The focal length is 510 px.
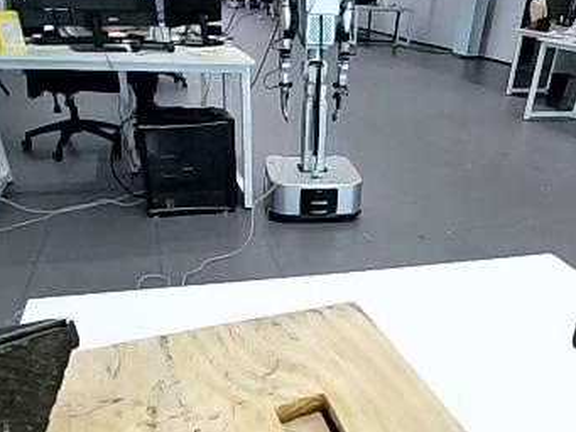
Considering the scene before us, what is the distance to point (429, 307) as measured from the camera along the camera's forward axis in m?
0.515

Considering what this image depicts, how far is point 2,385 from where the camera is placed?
0.258ft

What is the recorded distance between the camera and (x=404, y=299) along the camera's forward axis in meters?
0.528

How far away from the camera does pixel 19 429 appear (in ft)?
0.265

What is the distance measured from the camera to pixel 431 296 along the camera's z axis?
53.8 centimetres

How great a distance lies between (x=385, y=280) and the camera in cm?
56.3
